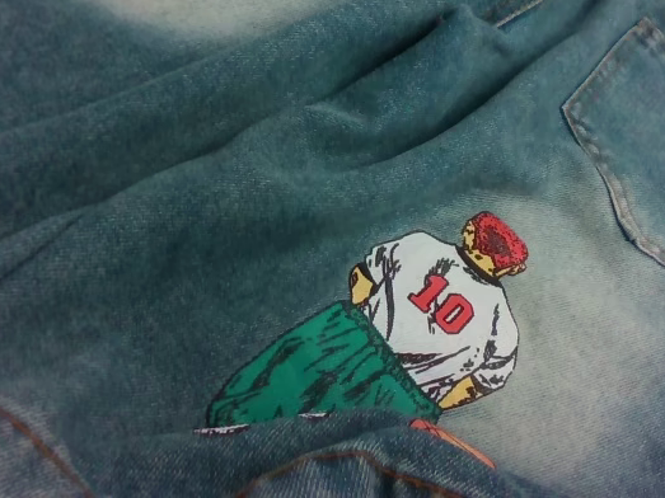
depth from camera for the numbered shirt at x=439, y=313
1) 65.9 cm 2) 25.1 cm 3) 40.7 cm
2
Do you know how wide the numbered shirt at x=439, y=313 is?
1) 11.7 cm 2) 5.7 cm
2
